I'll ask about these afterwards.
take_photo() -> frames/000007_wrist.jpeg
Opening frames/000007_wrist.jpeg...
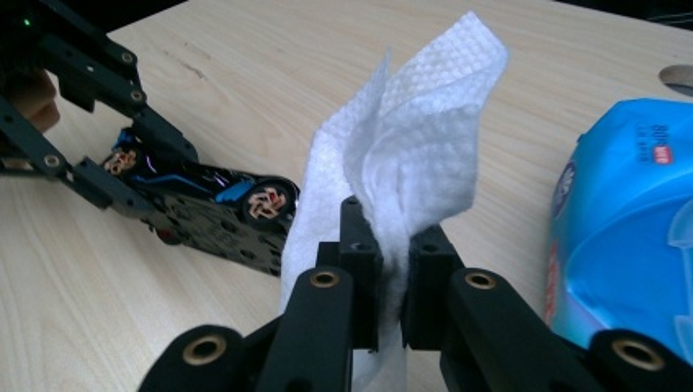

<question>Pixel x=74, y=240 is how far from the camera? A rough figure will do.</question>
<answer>24 centimeters</answer>
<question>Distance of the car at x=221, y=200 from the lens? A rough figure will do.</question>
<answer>16 centimeters</answer>
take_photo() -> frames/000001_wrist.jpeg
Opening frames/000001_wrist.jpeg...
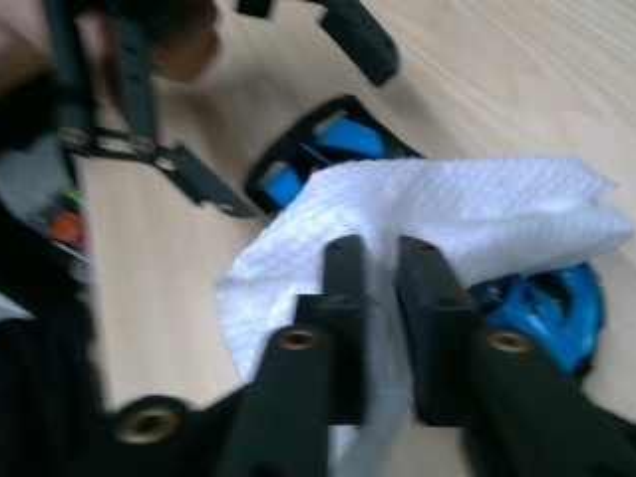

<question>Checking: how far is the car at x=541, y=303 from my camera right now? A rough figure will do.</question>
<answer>14 centimeters</answer>
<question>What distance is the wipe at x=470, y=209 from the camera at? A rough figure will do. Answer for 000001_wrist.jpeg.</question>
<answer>12 centimeters</answer>
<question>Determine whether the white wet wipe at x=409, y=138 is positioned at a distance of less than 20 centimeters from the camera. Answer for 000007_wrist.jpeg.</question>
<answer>yes</answer>
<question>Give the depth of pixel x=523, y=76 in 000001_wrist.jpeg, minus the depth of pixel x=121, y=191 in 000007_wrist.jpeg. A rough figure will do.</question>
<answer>4 centimeters</answer>
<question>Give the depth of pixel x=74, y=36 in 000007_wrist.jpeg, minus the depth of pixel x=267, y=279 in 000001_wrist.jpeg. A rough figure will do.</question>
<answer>8 centimeters</answer>
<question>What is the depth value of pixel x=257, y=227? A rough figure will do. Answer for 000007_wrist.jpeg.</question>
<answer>16 centimeters</answer>
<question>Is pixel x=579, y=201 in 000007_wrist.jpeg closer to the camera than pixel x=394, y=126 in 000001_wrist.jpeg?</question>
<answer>yes</answer>
